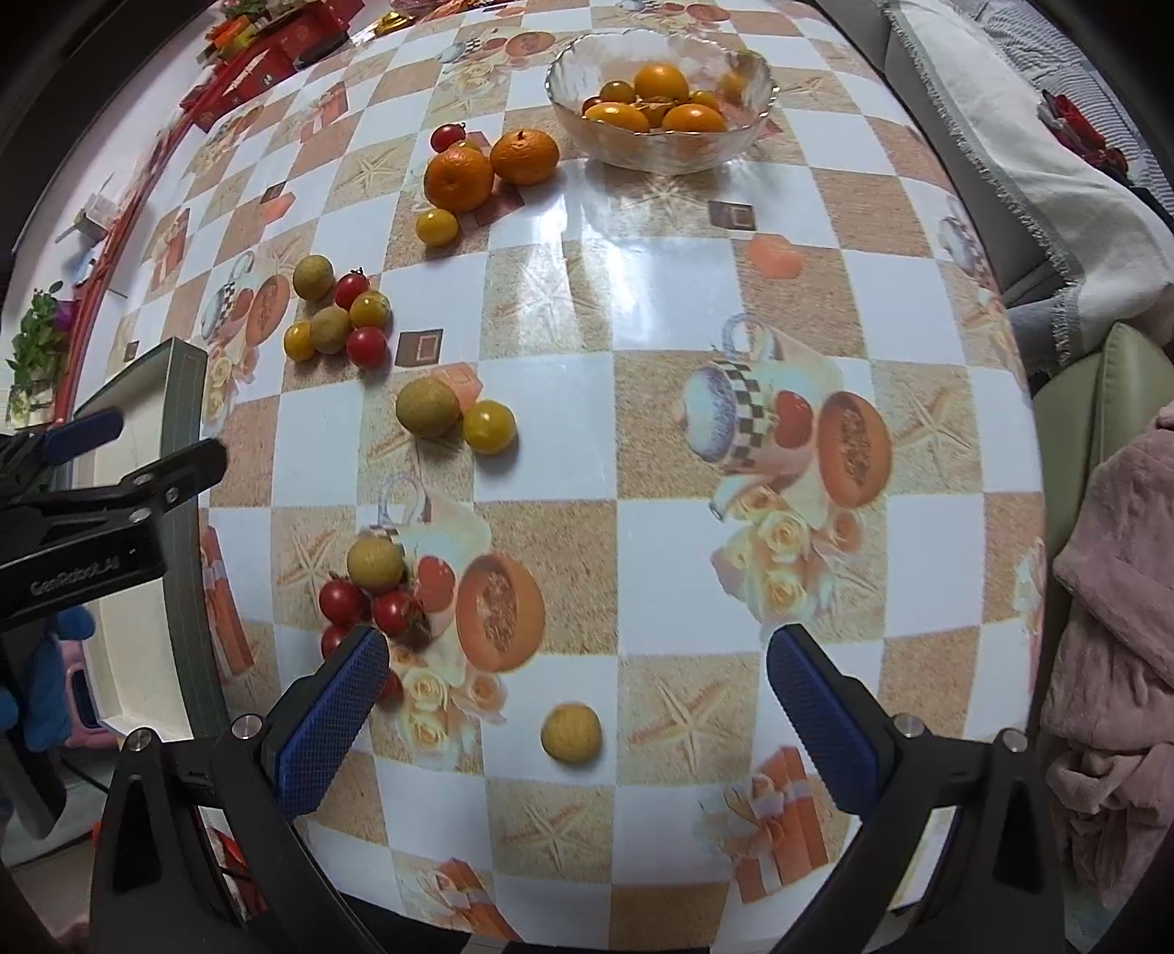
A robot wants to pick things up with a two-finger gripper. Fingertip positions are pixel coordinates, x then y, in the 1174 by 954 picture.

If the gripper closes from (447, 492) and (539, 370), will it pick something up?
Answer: Yes

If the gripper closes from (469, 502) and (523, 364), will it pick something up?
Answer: Yes

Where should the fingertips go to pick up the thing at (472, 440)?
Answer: [[463, 472], [525, 390]]

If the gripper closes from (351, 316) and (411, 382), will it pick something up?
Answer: No

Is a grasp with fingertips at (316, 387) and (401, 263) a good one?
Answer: Yes

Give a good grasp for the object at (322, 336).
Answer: [[293, 387], [393, 277]]

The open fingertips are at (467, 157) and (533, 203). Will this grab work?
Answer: Yes

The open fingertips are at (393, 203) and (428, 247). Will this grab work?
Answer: No

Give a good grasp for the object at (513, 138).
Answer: [[481, 234], [486, 146]]

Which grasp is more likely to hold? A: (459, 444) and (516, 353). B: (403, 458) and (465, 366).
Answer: B

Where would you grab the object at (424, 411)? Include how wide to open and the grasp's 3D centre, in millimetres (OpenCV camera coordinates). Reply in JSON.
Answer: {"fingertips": [[408, 459], [464, 369]], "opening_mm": 48, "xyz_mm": [-64, -40, 197]}

